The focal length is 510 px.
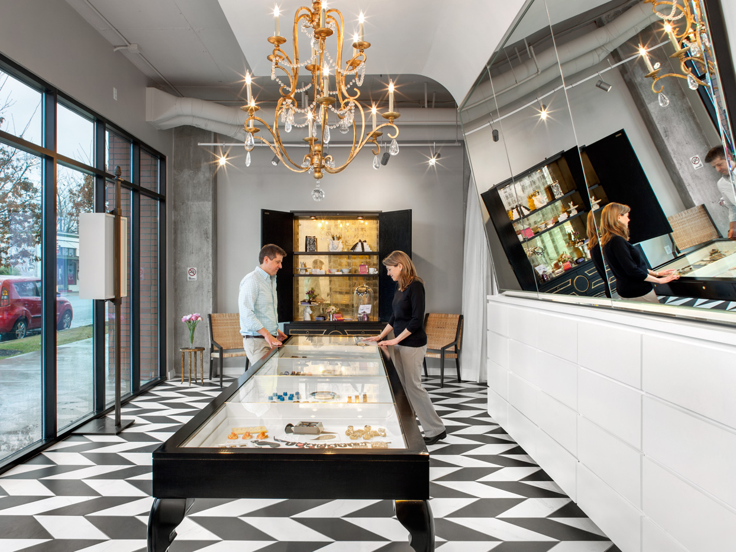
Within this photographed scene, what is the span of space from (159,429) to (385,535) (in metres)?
2.98

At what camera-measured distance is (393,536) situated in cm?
291

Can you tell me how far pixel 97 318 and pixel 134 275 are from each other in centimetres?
107

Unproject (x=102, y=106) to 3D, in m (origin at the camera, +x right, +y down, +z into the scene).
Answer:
(-2.93, -1.87, 5.55)

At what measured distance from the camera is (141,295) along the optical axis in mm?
6736

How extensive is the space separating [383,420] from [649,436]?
1257 millimetres

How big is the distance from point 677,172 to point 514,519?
2209mm

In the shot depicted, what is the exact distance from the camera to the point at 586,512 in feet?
10.1

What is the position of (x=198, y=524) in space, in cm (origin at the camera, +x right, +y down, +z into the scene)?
(-101, 148, 301)

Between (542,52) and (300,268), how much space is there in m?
5.29

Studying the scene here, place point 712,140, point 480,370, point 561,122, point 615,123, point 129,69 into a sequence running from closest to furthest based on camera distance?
point 712,140 < point 615,123 < point 561,122 < point 129,69 < point 480,370

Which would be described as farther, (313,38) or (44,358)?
(44,358)

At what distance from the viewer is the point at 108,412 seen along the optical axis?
5.66 metres

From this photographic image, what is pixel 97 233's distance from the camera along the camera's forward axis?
4675mm

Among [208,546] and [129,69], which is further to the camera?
[129,69]

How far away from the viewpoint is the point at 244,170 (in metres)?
8.12

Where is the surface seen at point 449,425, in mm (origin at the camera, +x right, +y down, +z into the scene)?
(837, 1528, 5258)

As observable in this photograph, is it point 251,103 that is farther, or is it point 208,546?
point 251,103

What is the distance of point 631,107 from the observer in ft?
7.74

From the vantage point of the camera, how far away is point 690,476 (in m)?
2.08

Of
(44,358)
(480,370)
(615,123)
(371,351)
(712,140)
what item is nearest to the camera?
(712,140)

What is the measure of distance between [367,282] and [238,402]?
18.3 feet

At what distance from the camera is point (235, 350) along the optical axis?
24.0ft
